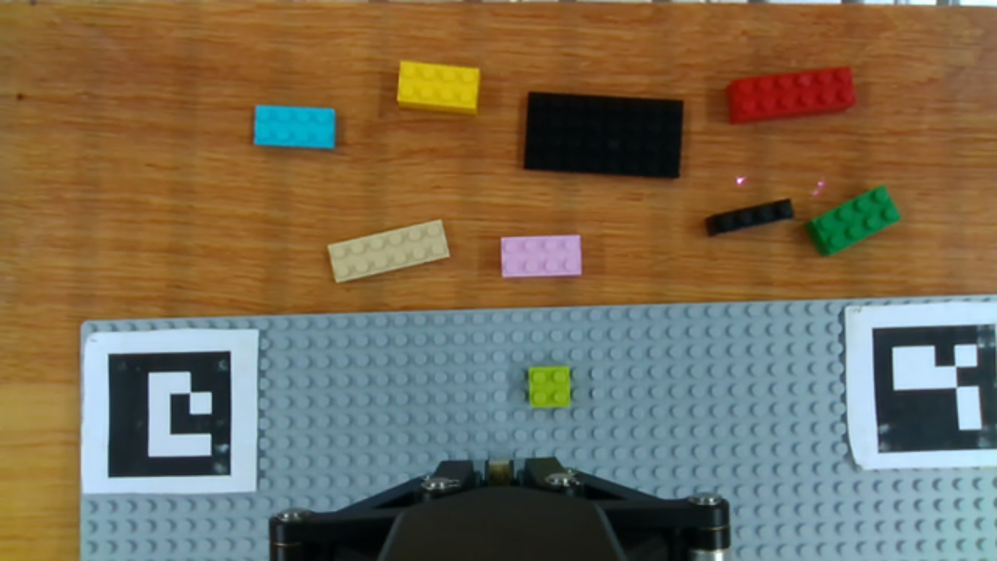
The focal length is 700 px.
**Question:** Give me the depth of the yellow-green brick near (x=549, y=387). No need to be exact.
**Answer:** Along the camera's viewing axis, the yellow-green brick near (x=549, y=387) is 28 cm out.

